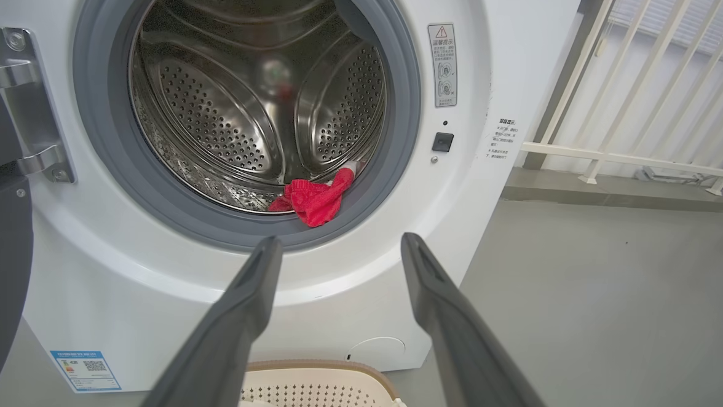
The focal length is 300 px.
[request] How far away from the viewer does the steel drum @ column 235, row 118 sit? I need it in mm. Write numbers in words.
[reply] Six hundred forty-one millimetres
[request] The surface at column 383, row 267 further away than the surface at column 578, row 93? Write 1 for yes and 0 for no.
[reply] 0
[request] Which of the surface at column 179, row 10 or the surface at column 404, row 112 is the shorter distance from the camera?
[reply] The surface at column 404, row 112
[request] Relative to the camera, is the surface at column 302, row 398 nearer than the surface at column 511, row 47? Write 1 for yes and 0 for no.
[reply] 0
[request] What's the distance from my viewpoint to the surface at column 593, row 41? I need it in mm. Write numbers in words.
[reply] One thousand two hundred seventy-nine millimetres
